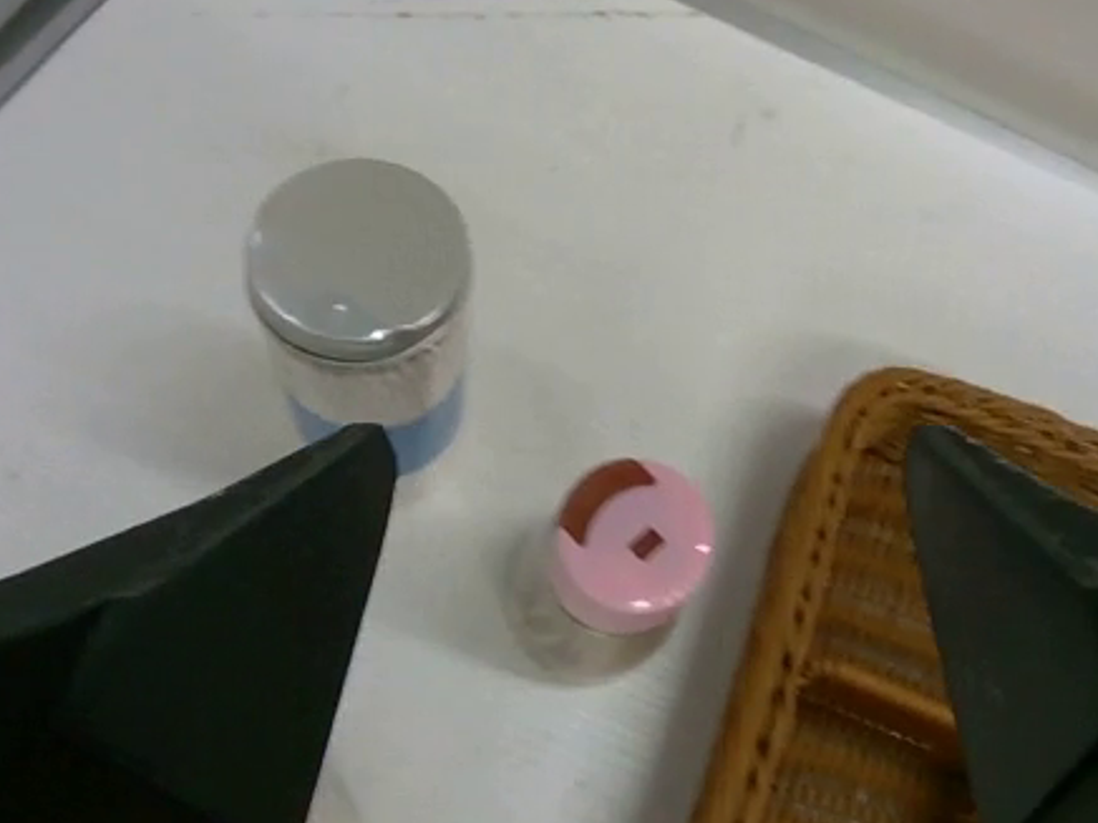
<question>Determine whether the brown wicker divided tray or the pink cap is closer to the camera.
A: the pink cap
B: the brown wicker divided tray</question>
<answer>A: the pink cap</answer>
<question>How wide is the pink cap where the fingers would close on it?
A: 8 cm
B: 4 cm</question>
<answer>B: 4 cm</answer>
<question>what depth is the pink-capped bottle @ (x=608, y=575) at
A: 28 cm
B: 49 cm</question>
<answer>A: 28 cm</answer>
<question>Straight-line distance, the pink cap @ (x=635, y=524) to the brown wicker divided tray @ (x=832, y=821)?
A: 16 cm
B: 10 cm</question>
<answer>A: 16 cm</answer>
